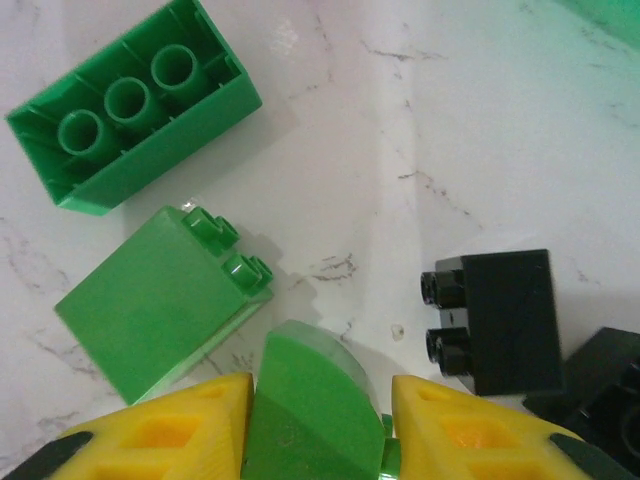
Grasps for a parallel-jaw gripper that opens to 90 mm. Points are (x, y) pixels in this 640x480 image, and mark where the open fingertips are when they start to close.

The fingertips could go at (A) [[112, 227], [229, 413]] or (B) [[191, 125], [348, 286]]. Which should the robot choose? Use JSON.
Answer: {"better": "A", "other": "slips"}

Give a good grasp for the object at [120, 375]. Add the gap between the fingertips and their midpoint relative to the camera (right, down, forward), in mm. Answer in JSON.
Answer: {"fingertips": [[125, 227], [270, 365]], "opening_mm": 61, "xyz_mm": [-37, 15, 117]}

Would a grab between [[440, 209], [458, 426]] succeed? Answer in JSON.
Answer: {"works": true}

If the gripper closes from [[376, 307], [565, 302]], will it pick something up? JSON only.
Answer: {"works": true}

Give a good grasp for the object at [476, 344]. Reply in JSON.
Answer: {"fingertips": [[376, 336], [568, 284]]}

